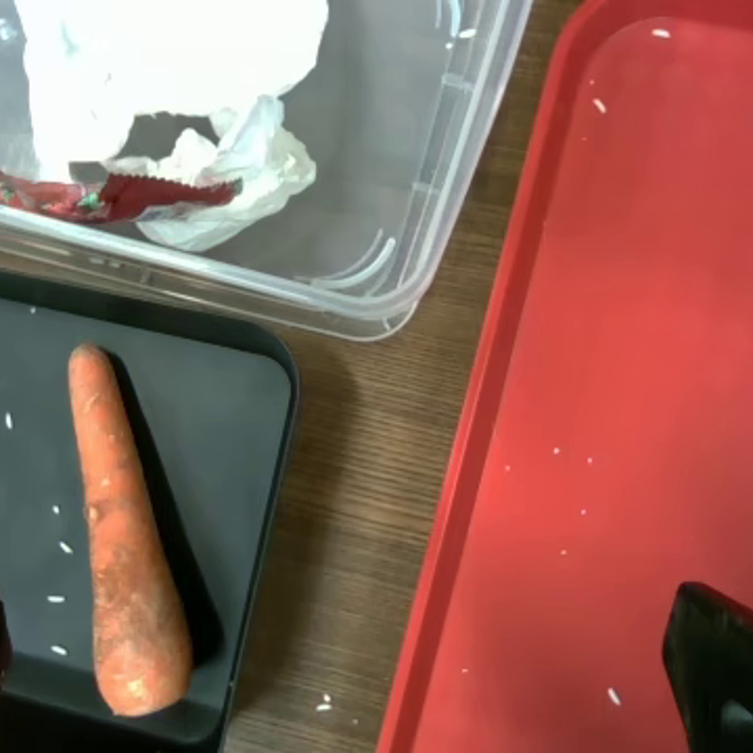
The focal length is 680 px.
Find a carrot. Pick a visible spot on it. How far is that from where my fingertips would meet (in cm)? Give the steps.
Where the fingertips would meet: pixel (335, 618), depth ≈ 9.5 cm
Carrot: pixel (143, 645), depth ≈ 24.9 cm
Forward = object depth − fingertip depth = 24.9 − 9.5 = 15.4 cm
Right of the fingertips ≈ -7.2 cm
Down from the fingertips ≈ 6.5 cm
Distance = √(forward² + right² + down²) = √(15.4² + (-7.2)² + 6.5²) = 18.2 cm
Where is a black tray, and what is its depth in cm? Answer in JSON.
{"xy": [208, 367], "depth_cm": 28.8}
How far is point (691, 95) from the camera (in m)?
0.27
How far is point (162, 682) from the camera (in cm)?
24.9
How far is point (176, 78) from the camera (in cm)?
26.5
